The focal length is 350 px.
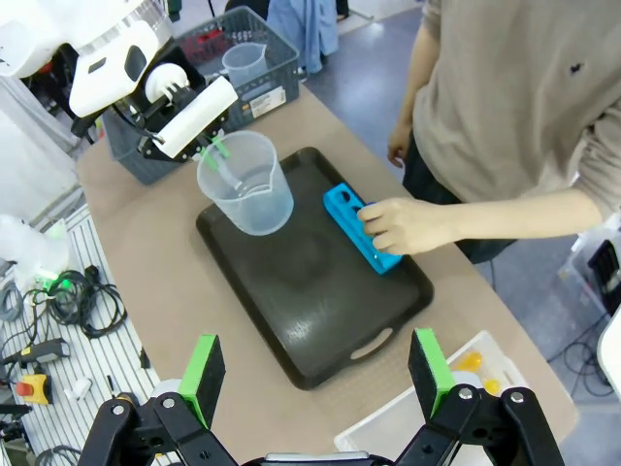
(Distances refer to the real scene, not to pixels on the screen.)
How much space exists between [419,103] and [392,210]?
1.065 ft

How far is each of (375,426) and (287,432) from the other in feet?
0.479

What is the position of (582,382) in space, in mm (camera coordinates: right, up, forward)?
(1288, -684, 1217)

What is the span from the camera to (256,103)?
730 mm

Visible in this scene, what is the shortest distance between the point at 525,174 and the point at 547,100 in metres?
0.159

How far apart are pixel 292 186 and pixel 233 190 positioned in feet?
0.782

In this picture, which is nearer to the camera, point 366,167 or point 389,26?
point 366,167

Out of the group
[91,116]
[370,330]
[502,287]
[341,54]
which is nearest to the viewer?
[91,116]

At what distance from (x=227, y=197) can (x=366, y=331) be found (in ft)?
1.047

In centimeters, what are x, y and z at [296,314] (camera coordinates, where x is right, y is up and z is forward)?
(-2.6, -13.0, 60.2)

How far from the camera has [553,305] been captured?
1.380 meters

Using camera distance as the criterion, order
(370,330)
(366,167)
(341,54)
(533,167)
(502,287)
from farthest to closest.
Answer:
(341,54), (502,287), (366,167), (370,330), (533,167)

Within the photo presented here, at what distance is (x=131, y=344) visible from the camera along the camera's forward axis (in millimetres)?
740

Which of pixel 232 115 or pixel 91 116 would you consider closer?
pixel 91 116

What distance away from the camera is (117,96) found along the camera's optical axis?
23.0 cm

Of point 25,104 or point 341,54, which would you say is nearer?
point 25,104

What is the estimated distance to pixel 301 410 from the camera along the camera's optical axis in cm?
54.3

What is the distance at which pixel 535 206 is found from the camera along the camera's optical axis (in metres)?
0.424

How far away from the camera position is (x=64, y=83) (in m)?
2.108

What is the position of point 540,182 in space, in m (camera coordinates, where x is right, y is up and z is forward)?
(0.381, 0.095, 0.496)

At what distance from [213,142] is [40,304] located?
758 mm

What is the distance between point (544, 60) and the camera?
334 millimetres

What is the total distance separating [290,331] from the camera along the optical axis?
1.939 ft
